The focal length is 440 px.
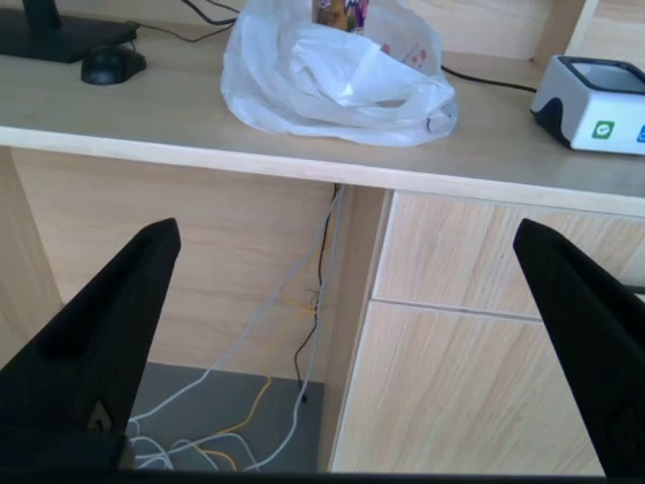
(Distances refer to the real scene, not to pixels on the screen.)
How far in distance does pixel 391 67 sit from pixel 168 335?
1091mm

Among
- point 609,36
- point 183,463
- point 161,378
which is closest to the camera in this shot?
point 609,36

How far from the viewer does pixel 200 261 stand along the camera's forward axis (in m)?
1.031

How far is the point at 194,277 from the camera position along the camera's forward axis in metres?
1.067

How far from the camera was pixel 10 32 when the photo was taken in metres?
0.577

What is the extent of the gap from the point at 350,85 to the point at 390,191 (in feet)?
0.358

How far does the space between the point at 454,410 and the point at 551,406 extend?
124 millimetres

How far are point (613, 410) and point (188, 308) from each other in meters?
1.132

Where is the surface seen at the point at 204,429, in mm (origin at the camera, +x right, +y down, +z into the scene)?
(-301, 484, 1111)

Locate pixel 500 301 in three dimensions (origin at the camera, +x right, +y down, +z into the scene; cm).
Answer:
(18.6, 6.3, 45.3)

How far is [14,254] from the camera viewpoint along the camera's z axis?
95.9 cm

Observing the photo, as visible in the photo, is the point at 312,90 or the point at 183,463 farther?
the point at 183,463

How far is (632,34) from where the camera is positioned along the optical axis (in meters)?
0.742

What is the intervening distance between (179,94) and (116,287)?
1.388 ft

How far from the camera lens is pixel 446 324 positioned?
479 millimetres

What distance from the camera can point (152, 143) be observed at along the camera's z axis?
365 millimetres

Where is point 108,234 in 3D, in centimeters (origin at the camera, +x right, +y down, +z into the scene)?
(-50.0, -1.7, 101.3)

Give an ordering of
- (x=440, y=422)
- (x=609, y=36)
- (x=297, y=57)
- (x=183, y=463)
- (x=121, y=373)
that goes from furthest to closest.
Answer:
(x=183, y=463) → (x=609, y=36) → (x=440, y=422) → (x=297, y=57) → (x=121, y=373)

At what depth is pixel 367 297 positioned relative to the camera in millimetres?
467

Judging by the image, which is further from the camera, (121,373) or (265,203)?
(265,203)

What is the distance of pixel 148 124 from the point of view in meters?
0.397

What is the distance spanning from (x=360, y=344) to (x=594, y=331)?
0.426 m

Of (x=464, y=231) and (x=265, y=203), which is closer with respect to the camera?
(x=464, y=231)
